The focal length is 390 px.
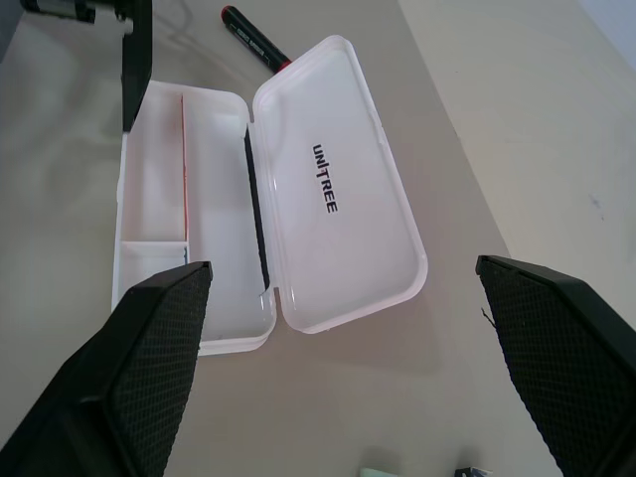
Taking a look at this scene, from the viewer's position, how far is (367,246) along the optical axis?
206 mm

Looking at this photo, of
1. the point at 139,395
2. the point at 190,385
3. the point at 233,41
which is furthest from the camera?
the point at 233,41

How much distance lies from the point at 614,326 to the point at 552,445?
0.03 meters

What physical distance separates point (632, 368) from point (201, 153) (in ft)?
0.91

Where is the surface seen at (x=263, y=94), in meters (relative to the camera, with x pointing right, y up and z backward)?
(-0.036, 0.106, -0.291)

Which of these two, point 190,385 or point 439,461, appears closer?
point 190,385

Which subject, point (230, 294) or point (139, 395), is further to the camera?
point (230, 294)

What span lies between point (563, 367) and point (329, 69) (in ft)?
0.78

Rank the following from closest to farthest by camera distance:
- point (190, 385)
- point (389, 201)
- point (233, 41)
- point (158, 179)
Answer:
1. point (190, 385)
2. point (389, 201)
3. point (158, 179)
4. point (233, 41)

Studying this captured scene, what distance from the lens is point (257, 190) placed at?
0.900 feet

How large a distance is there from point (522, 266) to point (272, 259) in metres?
0.18

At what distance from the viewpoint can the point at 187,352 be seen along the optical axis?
3.24 inches

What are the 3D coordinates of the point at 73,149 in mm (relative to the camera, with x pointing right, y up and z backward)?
(-159, 59, -258)

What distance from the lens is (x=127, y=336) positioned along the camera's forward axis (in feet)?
0.20

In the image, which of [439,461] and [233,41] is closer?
[439,461]

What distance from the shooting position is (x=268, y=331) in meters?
0.23

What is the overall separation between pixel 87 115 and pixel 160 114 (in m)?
0.05

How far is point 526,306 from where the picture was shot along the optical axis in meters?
0.08

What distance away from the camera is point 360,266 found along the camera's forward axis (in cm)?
20.6

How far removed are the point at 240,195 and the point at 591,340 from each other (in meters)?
0.24

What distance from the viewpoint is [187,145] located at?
0.29 meters

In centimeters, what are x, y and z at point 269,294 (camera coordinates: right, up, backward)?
(-2.7, -3.6, -24.6)

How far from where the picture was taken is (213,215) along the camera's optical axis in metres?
0.27
